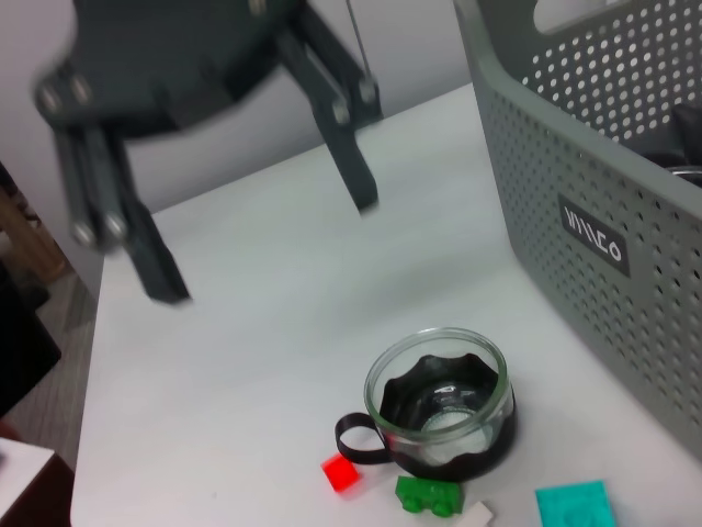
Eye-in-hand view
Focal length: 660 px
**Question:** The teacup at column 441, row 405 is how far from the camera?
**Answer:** Approx. 0.376 m

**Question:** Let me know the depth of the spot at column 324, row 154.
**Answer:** Approx. 0.704 m

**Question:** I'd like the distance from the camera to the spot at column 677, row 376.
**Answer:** Approx. 0.287 m

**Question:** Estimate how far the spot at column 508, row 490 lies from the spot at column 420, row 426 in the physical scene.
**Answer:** Approx. 0.061 m

